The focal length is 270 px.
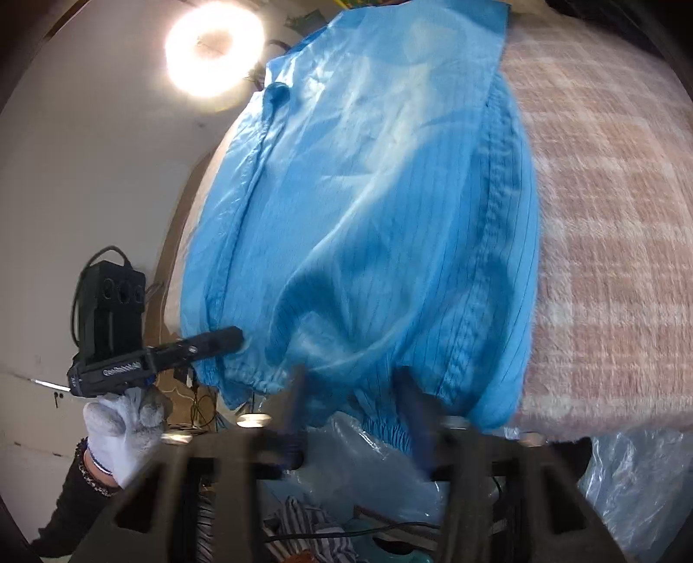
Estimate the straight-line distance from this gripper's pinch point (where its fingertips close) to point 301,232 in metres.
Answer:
0.113

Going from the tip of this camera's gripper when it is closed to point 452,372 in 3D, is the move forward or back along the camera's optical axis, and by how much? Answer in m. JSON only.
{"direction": "back", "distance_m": 0.036}

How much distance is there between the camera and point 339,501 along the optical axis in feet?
1.527

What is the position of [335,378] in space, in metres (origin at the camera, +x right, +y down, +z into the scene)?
(-0.006, 0.037, 0.122)

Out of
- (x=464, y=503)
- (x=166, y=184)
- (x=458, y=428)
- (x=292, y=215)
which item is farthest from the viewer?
(x=166, y=184)

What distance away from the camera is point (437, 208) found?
0.342 feet

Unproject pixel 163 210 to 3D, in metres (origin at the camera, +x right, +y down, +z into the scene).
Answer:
(-1.915, -0.933, 2.213)

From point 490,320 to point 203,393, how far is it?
1136 mm

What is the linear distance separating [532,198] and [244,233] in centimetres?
26.3

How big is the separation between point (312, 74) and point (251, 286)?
33.7 cm

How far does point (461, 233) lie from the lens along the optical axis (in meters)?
0.101

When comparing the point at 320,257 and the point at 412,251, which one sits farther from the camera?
the point at 320,257

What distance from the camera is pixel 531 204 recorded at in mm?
83

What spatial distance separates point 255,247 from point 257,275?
0.033m

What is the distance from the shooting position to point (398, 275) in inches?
4.43

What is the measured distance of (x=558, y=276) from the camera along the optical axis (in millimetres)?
87

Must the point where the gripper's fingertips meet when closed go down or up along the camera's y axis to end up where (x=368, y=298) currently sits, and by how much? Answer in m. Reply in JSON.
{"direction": "up", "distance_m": 0.037}

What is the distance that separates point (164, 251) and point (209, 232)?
2.474m

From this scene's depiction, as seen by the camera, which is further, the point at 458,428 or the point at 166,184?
the point at 166,184

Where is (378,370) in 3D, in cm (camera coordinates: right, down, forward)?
(1.3, 3.0, 11.1)

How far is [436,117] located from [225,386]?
0.273 m

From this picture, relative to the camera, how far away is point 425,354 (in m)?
0.101

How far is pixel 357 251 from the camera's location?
12.5cm

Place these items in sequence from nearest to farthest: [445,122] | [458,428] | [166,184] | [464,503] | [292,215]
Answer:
[464,503]
[458,428]
[445,122]
[292,215]
[166,184]

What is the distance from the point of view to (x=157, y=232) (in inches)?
86.16

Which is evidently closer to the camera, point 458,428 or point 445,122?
point 458,428

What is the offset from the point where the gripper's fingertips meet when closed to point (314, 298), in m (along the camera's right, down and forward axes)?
(-0.019, -0.037, 0.016)
